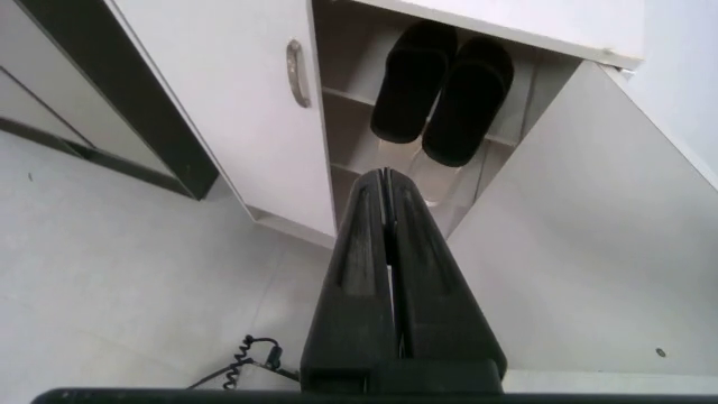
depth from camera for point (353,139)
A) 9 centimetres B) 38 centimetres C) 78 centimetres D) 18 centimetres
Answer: C
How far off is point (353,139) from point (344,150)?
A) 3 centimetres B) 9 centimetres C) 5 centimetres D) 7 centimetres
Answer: A
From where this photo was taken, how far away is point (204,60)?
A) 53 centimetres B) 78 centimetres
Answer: A
